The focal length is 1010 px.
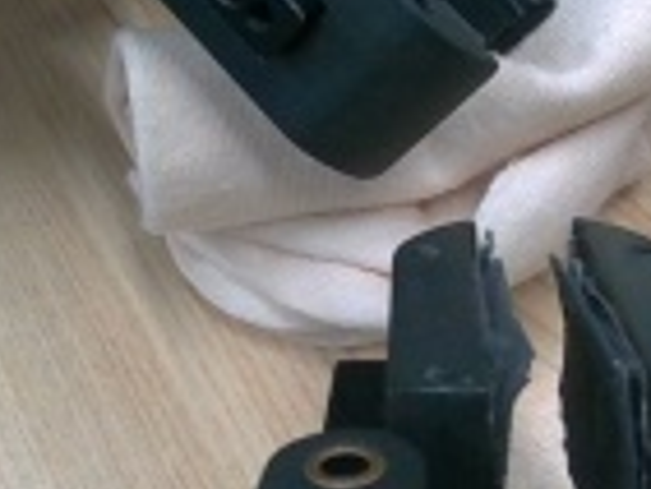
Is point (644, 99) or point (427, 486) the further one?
point (644, 99)

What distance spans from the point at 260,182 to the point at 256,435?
0.04 m

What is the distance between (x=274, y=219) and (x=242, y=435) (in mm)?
32

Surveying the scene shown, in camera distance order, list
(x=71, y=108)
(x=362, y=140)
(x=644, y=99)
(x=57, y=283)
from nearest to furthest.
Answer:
(x=362, y=140) < (x=644, y=99) < (x=57, y=283) < (x=71, y=108)

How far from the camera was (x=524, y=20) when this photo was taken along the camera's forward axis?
13.2 cm

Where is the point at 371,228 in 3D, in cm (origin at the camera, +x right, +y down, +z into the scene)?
(0.7, -0.2, 14.5)

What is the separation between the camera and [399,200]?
0.14 m

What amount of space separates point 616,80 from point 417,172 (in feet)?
0.10

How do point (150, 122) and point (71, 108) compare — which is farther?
point (71, 108)

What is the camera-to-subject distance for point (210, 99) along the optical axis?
0.452 ft

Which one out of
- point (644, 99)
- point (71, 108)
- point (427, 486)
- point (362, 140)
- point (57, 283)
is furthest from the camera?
point (71, 108)

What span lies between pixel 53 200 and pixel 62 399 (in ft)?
0.13

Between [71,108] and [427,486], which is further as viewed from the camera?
[71,108]

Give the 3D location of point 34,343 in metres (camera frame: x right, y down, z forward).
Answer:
(-0.046, 0.016, 0.167)

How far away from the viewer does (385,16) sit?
0.354 ft

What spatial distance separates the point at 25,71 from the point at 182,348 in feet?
0.25

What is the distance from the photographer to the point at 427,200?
0.456ft

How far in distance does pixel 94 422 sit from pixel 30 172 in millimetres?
54

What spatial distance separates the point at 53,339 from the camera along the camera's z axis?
0.17 metres

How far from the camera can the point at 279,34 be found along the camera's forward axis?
0.363ft

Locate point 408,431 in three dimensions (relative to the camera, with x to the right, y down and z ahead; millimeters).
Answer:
(6, 13, 72)

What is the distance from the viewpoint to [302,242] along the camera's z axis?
14.8 centimetres

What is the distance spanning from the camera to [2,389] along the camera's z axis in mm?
164
